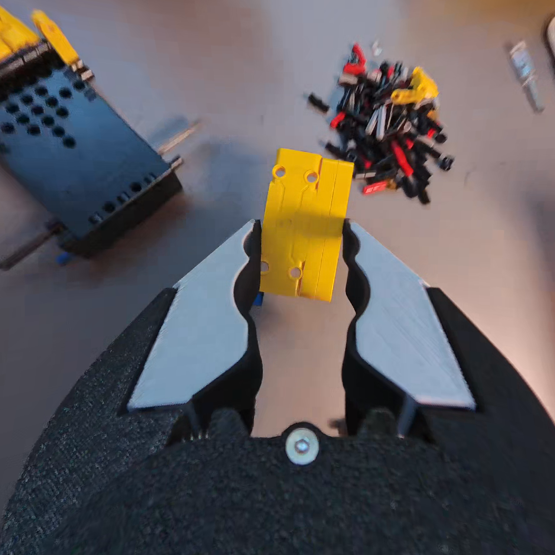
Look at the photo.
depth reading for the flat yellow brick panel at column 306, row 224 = 146 mm
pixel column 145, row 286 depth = 177 mm
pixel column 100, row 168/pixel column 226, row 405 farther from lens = pixel column 100, row 168
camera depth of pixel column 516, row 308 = 188 mm
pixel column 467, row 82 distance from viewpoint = 209 mm
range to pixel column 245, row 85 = 197 mm
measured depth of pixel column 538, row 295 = 190 mm
